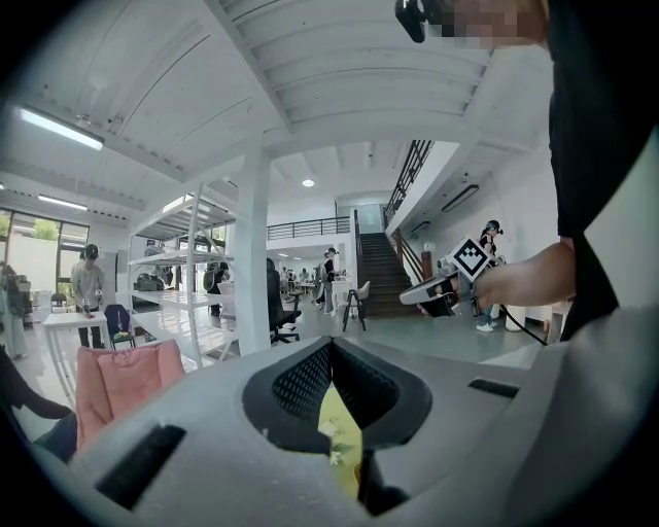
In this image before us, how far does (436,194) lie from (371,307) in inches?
114.74

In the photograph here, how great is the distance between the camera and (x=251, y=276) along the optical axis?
1312 mm

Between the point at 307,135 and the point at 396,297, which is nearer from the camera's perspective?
the point at 307,135

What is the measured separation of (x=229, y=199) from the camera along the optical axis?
5.911m

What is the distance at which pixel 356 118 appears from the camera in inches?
49.71

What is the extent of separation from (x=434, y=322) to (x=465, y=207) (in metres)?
2.688

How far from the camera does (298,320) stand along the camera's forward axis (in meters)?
3.053

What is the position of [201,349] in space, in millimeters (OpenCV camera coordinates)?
(-1091, 767, 999)

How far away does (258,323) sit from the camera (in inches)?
52.69

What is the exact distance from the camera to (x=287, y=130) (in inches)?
51.47

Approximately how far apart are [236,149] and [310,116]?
971 millimetres

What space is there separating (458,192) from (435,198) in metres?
0.551

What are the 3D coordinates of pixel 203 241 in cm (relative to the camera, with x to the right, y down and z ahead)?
(-504.6, -74.9, 524.7)

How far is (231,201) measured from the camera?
19.749 feet

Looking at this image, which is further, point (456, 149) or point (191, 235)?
point (456, 149)

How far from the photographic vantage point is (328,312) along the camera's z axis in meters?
3.483

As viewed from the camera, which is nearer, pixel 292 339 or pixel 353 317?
pixel 292 339

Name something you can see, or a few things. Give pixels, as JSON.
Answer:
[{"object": "strip light", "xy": [61, 129]}, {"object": "dark staircase", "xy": [381, 273]}]
